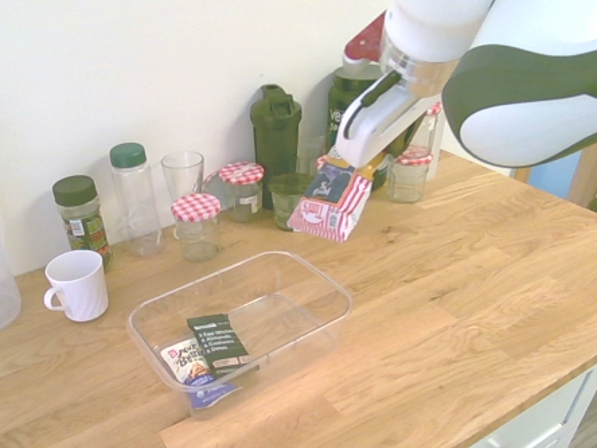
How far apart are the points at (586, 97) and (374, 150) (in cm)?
24.4
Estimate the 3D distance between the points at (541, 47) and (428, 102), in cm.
23.3
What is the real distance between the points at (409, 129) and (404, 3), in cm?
21.1
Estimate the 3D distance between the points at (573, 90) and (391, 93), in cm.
20.4
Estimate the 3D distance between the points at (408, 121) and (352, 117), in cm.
10.1
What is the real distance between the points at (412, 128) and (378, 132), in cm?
11.6
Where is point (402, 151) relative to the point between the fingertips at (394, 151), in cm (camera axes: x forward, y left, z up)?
-1.6, -0.5, -0.4
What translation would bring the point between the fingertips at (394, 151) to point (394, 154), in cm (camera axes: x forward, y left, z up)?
-1.9, 0.6, -0.8
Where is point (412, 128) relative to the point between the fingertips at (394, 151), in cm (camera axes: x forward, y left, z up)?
-6.0, -0.2, 1.2
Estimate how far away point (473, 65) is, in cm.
35.3
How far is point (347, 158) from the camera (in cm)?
54.5
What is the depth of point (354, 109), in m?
0.49
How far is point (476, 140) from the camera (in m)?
0.37
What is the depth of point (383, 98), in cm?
49.9
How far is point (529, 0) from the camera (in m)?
0.35
